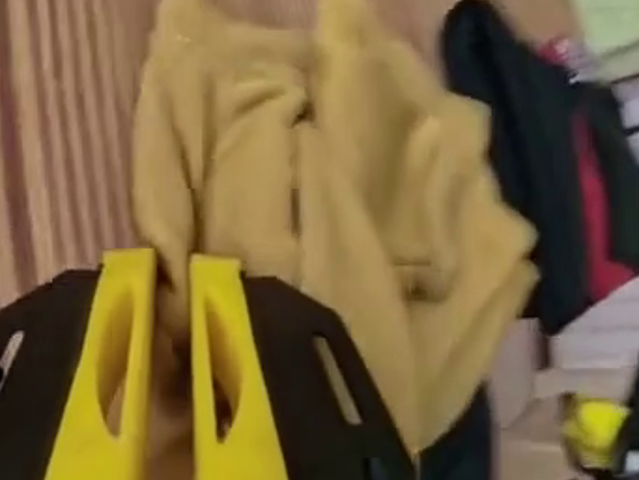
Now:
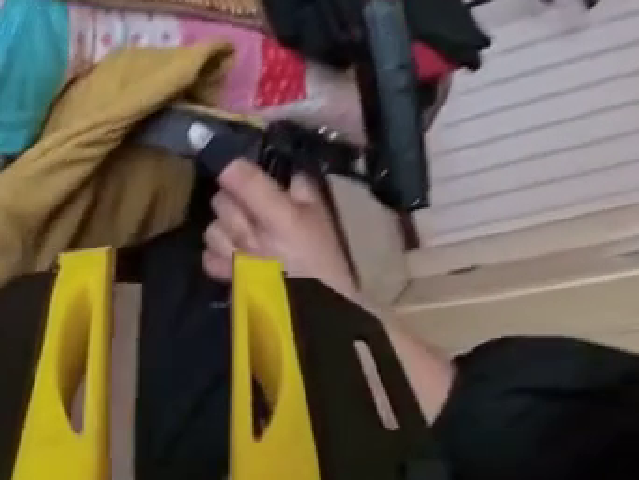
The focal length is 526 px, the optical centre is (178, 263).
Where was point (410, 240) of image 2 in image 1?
[544, 357]
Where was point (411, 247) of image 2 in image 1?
[544, 366]
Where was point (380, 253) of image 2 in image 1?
[513, 368]
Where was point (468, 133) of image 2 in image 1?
hidden
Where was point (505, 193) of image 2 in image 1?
out of view
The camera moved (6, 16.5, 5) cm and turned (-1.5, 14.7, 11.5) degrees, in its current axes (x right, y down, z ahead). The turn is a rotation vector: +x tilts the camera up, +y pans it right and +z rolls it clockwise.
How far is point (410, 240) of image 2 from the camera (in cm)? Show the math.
Match in image 1: (544, 357)
Lens distortion: too large to triangulate
Depth by eye ≈ 262.8 cm
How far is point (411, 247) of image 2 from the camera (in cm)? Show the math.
Match in image 1: (544, 366)
Lens distortion: too large to triangulate
Depth by eye ≈ 263.9 cm
